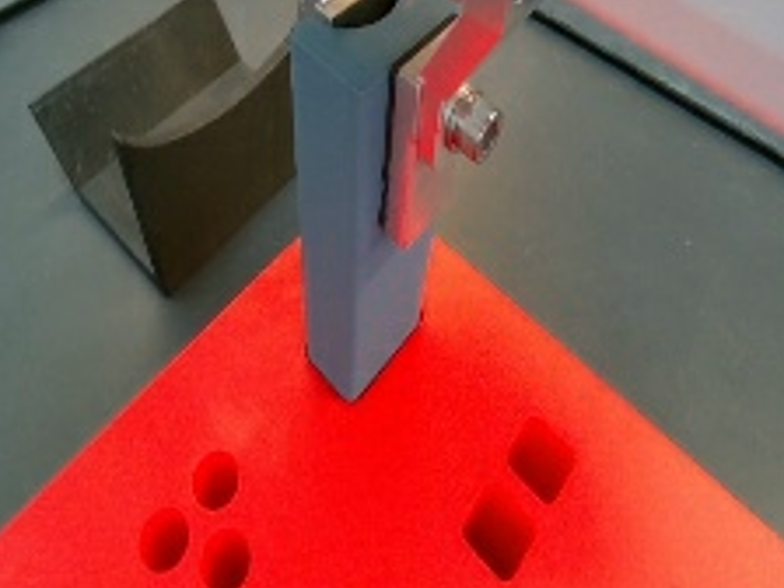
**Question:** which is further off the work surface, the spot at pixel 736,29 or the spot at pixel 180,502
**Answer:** The spot at pixel 736,29 is higher.

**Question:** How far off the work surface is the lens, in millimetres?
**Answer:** It's 217 mm up.

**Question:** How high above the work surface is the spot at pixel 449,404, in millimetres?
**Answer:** It's 50 mm up.

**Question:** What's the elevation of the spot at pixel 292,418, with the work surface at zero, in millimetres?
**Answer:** It's 50 mm up.

